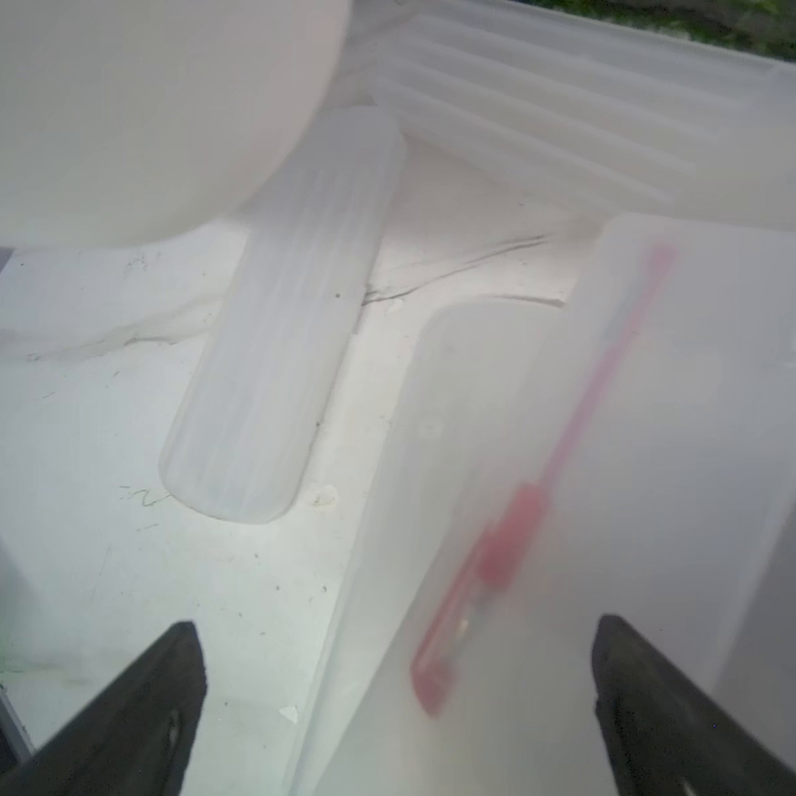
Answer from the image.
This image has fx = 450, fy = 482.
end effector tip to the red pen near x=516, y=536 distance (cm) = 5.2
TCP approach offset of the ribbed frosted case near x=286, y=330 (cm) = 16.6
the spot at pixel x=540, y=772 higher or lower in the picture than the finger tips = lower
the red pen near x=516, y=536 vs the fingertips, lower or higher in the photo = higher
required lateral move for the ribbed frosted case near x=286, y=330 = left
